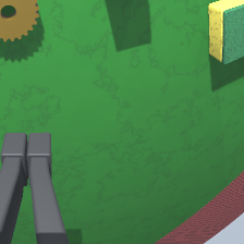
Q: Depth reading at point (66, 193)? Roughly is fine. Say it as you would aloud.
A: Forty-one centimetres
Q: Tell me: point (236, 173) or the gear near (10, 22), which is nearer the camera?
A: The gear near (10, 22)
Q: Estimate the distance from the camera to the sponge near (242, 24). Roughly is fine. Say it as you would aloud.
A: Twenty-nine centimetres
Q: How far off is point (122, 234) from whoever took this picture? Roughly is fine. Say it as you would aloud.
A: Sixty-one centimetres
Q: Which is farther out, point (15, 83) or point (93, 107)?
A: Point (93, 107)
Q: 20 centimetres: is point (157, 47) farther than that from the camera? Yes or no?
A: Yes
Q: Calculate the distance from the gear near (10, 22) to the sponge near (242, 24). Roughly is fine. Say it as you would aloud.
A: Twenty-seven centimetres
